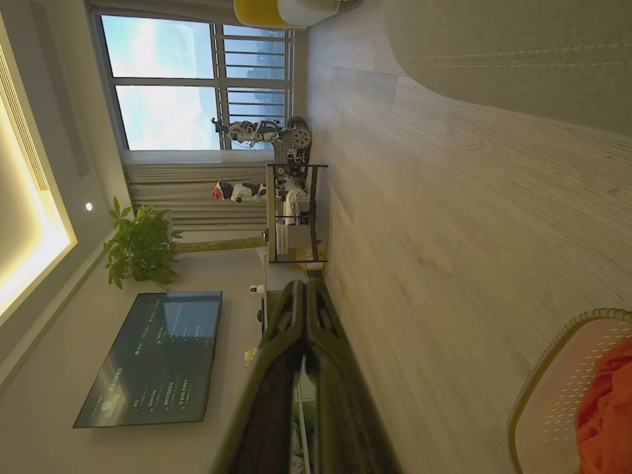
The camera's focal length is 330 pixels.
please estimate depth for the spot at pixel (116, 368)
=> 2.297 m
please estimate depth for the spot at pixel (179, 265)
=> 3.371 m
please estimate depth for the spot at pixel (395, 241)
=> 1.262 m
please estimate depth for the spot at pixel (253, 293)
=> 2.923 m
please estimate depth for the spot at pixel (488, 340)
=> 0.752 m
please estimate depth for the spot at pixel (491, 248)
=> 0.733 m
